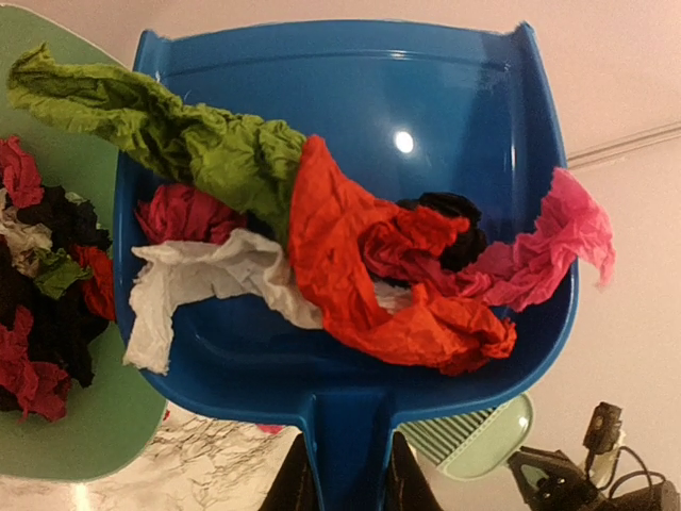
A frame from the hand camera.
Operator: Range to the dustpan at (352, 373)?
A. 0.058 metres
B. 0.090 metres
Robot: B
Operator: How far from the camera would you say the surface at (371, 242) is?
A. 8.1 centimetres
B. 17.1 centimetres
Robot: A
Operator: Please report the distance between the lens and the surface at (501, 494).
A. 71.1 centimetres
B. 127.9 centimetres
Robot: A
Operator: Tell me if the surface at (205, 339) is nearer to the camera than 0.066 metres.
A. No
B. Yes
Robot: A
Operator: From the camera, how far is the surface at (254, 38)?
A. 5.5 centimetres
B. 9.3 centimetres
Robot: B
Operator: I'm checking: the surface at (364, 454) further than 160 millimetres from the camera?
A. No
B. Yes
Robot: A
